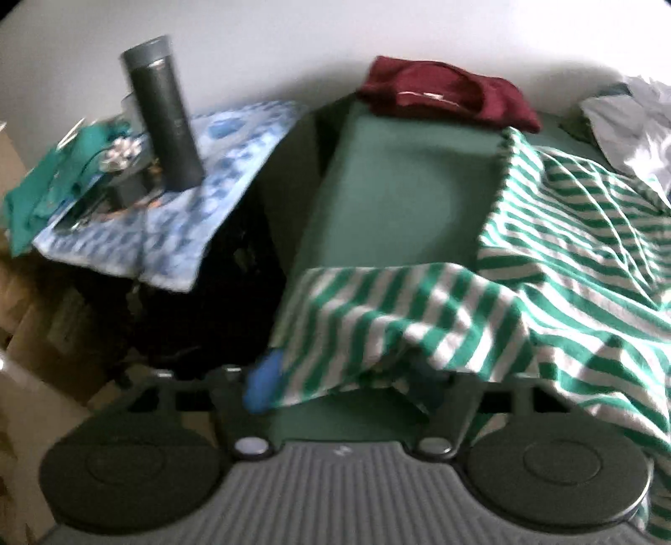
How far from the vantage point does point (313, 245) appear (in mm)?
260

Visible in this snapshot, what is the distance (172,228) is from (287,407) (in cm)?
24.2

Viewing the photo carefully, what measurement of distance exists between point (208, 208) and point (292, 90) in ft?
1.34

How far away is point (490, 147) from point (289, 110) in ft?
1.18

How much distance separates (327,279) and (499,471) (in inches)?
6.85

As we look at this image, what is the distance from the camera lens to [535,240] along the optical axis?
0.817ft

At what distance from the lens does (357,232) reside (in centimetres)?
26.3

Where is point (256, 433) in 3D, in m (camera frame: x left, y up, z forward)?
(0.021, -0.036, 0.065)

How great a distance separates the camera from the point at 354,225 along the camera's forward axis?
269 mm

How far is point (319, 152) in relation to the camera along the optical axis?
0.66 m

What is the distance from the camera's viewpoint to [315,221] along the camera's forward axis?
11.17 inches

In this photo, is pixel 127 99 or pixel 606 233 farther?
pixel 127 99

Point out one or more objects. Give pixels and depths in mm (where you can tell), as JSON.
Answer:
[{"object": "striped sleeve", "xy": [394, 319]}, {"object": "green table cover", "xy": [403, 185], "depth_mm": 308}]

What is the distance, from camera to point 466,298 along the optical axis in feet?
0.58

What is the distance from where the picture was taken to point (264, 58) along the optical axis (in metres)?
0.51

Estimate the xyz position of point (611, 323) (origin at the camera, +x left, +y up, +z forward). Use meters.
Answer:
(-0.215, -0.035, 0.184)

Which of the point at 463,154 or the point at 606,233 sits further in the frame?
the point at 463,154
